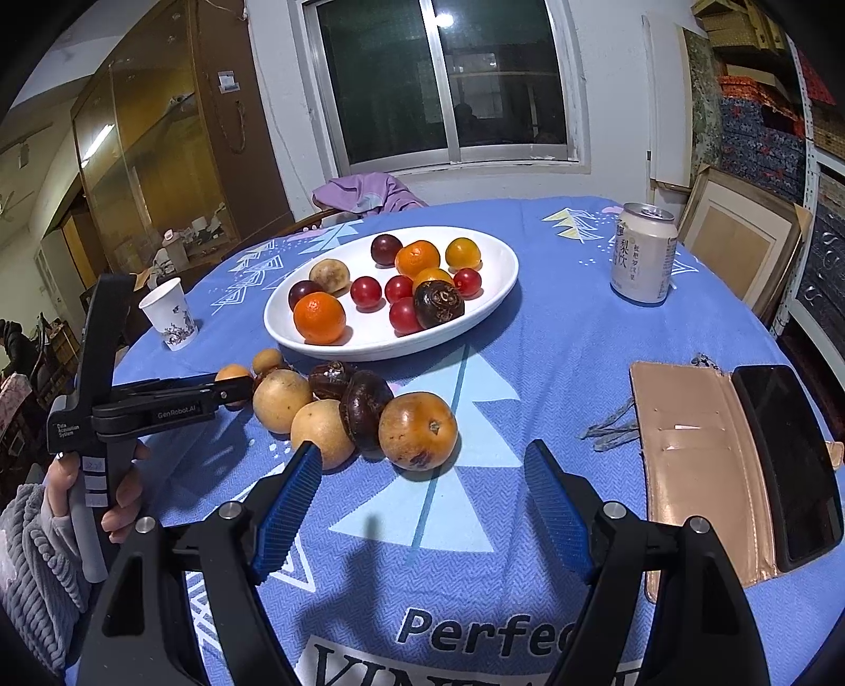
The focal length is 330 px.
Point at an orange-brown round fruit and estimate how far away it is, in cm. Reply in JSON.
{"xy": [418, 427], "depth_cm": 16.2}
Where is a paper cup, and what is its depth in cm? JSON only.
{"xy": [165, 308], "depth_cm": 31.8}
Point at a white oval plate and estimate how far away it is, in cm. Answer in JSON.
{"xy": [500, 263], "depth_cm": 31.5}
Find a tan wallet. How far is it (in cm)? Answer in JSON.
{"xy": [679, 432], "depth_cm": 15.1}
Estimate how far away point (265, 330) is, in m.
0.341
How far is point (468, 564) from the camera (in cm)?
13.2
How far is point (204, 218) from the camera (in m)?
1.250
